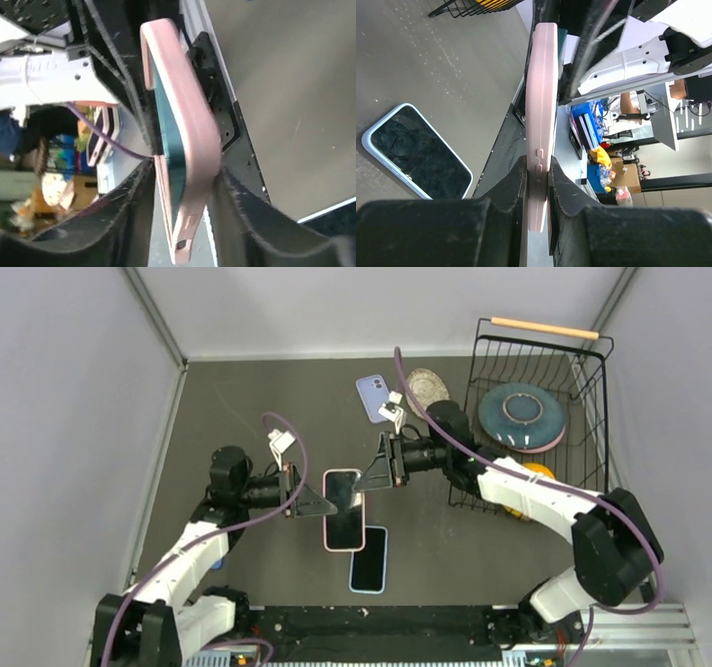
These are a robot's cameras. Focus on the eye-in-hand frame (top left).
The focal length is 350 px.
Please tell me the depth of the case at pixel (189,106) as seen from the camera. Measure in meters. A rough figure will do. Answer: 0.12
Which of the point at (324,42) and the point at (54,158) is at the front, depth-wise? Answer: point at (324,42)
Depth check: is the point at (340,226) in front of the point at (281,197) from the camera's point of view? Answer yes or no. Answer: yes
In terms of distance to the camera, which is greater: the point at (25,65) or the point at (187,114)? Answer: point at (25,65)
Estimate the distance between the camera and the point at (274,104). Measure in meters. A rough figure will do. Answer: 0.41
